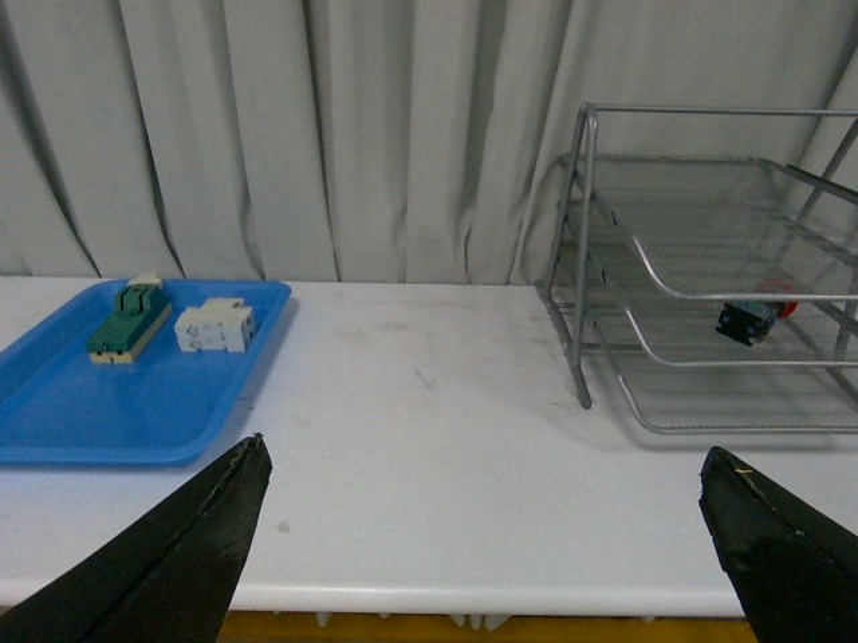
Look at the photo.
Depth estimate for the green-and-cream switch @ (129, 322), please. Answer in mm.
Looks like 590 millimetres.
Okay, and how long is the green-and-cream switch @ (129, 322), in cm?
Roughly 11.9 centimetres at its longest.
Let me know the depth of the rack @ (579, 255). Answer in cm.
53.2 centimetres.
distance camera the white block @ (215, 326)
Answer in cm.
That's 58.2 centimetres.
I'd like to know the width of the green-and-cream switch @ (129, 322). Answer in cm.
Somewhere near 5.4 centimetres.
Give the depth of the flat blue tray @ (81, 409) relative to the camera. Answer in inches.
20.2 inches from the camera.
